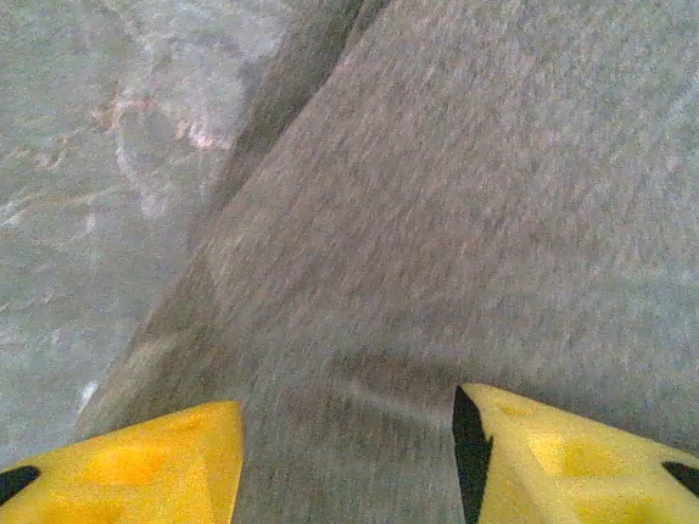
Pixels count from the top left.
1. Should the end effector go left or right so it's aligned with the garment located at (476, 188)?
right
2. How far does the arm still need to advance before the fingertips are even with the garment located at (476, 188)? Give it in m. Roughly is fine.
0.03
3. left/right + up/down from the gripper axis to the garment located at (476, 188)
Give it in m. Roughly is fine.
0.03 to the right, 0.03 up
